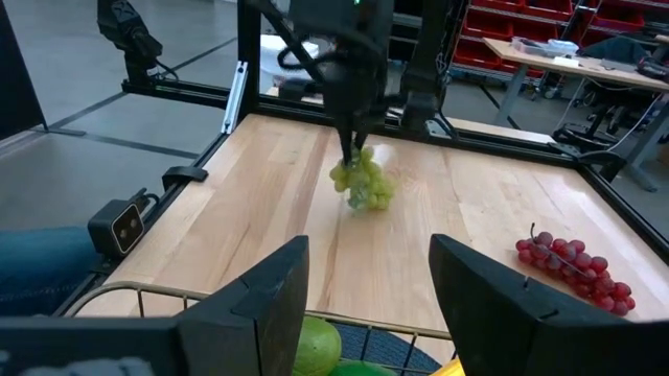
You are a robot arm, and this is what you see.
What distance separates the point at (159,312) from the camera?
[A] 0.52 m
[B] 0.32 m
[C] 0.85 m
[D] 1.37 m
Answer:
[B] 0.32 m
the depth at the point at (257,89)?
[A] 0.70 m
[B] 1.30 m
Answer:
[A] 0.70 m
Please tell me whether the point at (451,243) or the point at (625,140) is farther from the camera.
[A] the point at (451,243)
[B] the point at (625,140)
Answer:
[B] the point at (625,140)
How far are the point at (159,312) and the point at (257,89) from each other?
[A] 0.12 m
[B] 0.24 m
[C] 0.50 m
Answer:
[C] 0.50 m
